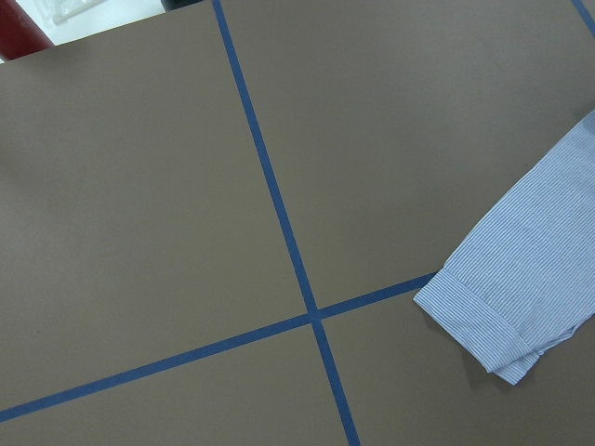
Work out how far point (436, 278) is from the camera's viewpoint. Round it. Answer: 17 in from the camera.
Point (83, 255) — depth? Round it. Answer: The depth is 18 in.
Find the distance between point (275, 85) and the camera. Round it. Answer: 19 in or so.
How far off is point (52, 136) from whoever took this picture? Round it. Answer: It's 19 in away.
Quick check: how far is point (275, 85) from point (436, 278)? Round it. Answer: Somewhere around 11 in.
